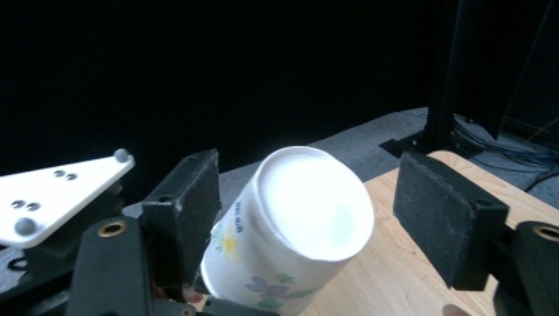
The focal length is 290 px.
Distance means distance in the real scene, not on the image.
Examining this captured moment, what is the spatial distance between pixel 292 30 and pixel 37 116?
0.855 meters

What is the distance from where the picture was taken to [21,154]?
89.2 centimetres

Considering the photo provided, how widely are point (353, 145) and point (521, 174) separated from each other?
2.356ft

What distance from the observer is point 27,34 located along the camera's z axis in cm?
74.9

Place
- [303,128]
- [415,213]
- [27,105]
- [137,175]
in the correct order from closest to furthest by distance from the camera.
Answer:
[415,213], [27,105], [137,175], [303,128]

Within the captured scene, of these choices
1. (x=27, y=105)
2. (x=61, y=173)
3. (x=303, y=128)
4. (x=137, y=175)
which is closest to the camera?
(x=61, y=173)

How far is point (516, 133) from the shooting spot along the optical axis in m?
1.287

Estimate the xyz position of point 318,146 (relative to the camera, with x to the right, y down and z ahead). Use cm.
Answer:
(19.9, -5.4, 144.9)

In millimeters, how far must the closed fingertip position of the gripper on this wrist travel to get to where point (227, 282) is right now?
74

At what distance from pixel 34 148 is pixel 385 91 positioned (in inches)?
53.69

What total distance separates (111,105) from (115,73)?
4.31 inches

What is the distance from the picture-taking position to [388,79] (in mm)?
1296

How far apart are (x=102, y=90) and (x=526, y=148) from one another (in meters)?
1.729

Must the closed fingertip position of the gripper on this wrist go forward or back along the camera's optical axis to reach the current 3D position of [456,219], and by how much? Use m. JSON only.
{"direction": "back", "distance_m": 0.042}

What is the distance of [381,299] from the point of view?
1.044 ft

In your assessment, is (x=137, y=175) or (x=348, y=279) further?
(x=137, y=175)

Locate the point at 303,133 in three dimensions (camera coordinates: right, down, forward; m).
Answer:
(0.111, -0.107, 1.281)

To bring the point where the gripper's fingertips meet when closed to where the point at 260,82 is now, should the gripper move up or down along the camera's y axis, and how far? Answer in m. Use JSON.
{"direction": "up", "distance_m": 0.289}

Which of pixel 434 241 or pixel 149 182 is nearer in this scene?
pixel 434 241

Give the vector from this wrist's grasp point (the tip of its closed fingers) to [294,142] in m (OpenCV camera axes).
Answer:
(0.062, -0.073, 1.178)

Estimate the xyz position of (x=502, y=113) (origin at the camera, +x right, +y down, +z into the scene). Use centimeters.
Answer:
(96.5, -18.8, 122.5)

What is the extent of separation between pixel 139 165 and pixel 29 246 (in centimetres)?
103.0

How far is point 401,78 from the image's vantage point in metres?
1.321

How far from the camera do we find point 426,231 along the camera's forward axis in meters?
0.084

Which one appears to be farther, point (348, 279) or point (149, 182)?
point (149, 182)

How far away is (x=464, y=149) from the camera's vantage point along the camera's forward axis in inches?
53.96

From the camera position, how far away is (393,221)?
1.317 ft
